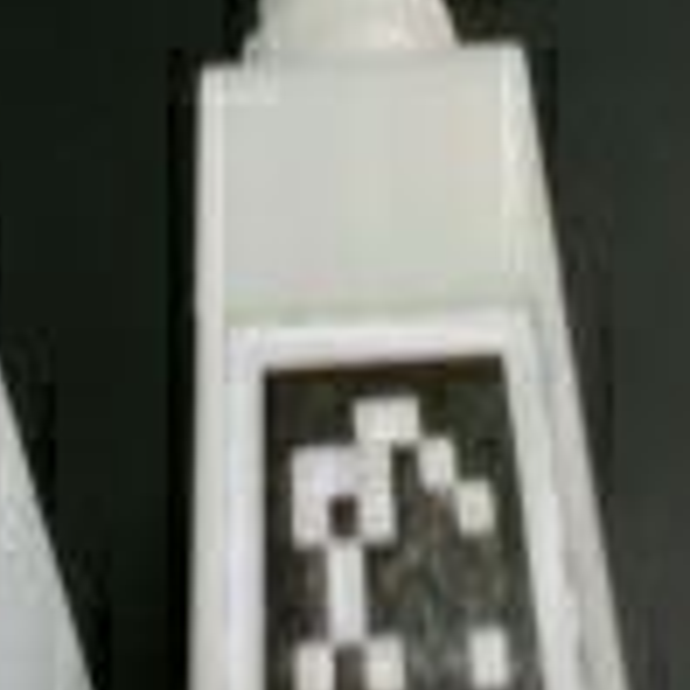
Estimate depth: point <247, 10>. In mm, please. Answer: 154 mm
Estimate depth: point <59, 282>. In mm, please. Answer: 133 mm
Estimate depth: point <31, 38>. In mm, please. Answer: 151 mm
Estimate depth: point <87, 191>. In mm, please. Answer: 139 mm
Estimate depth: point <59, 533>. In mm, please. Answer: 119 mm
